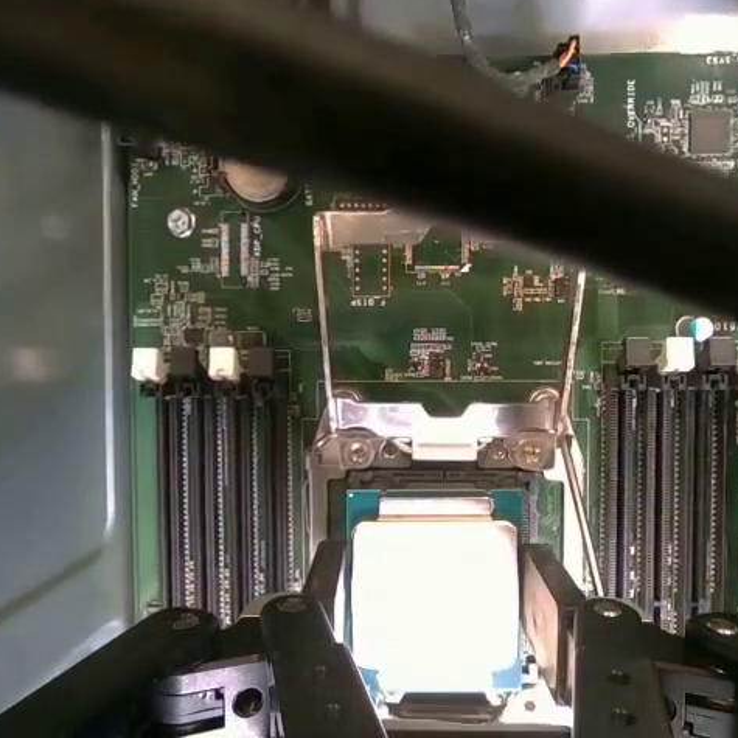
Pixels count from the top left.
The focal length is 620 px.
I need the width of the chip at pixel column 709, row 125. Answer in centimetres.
1.1

